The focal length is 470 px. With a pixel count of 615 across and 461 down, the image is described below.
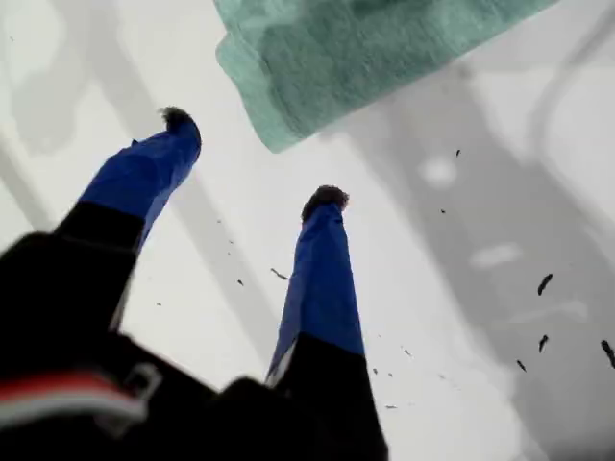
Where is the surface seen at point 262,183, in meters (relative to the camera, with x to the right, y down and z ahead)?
(-0.021, -0.024, 0.238)

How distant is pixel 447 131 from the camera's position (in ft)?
0.588

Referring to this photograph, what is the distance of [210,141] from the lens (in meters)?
0.239

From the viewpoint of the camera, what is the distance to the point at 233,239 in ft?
0.889

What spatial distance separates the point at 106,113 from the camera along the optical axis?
0.265 meters

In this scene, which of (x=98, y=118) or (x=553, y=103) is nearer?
(x=553, y=103)

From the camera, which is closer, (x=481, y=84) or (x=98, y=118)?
(x=481, y=84)

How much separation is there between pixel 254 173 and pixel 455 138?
101mm

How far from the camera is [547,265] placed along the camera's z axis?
0.619 feet

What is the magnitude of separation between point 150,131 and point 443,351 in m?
0.192

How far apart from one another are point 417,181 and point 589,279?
0.247 feet

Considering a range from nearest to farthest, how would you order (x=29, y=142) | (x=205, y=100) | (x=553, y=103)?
(x=553, y=103) < (x=205, y=100) < (x=29, y=142)

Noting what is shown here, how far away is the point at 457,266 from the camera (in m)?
0.208

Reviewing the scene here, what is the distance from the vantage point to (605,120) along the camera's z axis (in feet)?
0.502

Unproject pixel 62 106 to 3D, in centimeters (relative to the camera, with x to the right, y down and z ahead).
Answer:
(-14.2, -7.3, 28.0)

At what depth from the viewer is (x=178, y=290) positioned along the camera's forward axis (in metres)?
0.323

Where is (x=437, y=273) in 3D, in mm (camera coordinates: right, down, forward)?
(61, 20, 215)

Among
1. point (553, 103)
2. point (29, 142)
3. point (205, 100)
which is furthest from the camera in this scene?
point (29, 142)

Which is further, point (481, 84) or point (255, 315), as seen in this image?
point (255, 315)

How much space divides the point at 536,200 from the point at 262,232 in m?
0.136

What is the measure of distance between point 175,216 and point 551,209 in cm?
20.1

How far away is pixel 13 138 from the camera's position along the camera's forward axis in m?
0.321

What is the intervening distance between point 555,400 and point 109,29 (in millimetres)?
277
